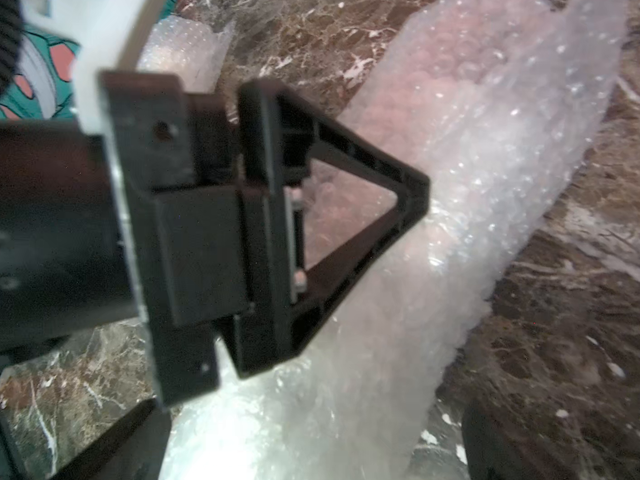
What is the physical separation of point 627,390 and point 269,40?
0.375 metres

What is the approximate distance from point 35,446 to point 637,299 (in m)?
0.533

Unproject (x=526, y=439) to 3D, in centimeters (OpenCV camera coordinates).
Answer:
(4.8, 4.4, 7.3)

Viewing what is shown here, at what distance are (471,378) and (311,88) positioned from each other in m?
0.243

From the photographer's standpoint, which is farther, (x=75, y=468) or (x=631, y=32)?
(x=631, y=32)

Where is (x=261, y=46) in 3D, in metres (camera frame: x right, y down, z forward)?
(-0.065, -0.199, 0.331)

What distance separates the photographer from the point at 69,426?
1.027ft

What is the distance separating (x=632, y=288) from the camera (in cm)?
14.0

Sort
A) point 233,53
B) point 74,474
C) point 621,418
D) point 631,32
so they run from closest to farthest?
point 74,474, point 621,418, point 631,32, point 233,53

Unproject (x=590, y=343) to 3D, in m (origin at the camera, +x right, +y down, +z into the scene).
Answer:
(0.124, 0.044, 0.142)

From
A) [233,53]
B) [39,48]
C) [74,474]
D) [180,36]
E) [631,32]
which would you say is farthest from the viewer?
[39,48]

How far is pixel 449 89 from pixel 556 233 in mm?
97

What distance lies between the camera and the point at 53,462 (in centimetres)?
31.0

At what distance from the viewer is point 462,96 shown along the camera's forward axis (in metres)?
0.117

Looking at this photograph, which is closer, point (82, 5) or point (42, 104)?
point (82, 5)

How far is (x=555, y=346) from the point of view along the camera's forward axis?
14.8cm

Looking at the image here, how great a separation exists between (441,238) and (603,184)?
107mm

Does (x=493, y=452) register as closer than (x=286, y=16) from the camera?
Yes

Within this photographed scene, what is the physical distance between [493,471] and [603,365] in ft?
0.319

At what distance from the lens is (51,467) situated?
0.308 m

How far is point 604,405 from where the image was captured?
0.442 feet

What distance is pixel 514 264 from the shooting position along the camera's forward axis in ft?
0.539

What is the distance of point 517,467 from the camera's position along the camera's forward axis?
73 millimetres
